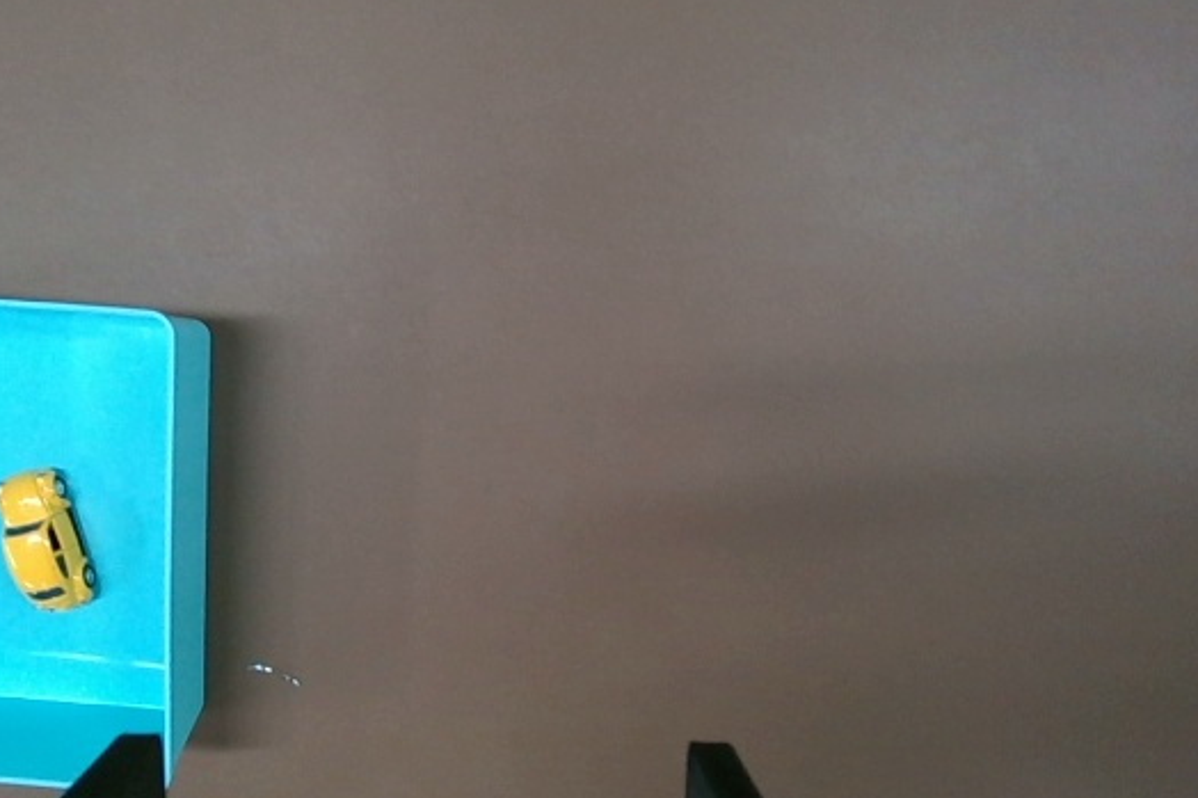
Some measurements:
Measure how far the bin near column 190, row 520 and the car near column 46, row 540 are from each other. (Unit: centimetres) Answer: It's about 11.4 centimetres.
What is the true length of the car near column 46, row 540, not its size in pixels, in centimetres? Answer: 10.3 centimetres.
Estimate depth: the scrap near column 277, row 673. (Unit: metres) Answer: The depth is 0.682 metres.
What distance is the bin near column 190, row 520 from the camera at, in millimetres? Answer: Around 616 millimetres.
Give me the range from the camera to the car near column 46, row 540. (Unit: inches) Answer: 25.0 inches or so.
